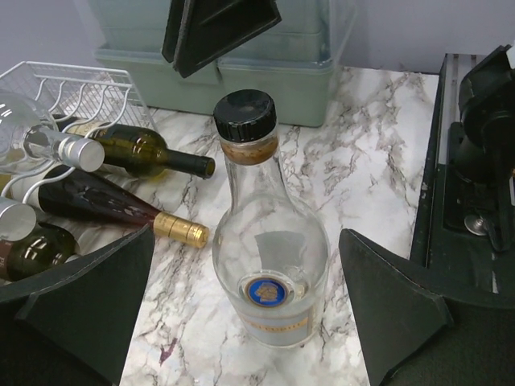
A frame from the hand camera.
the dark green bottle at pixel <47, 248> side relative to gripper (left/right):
Left
